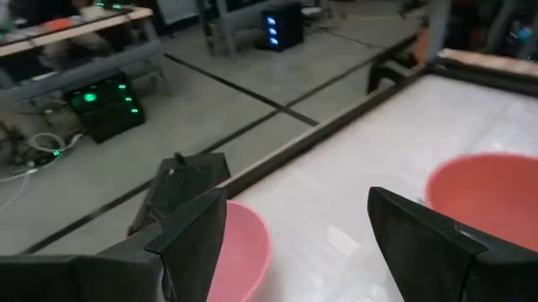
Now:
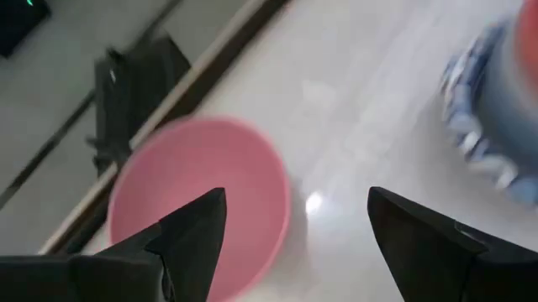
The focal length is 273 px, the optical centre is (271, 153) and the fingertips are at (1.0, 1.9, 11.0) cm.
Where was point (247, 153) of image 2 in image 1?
[250, 235]
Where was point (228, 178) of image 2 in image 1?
[230, 249]
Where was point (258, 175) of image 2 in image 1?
[252, 252]
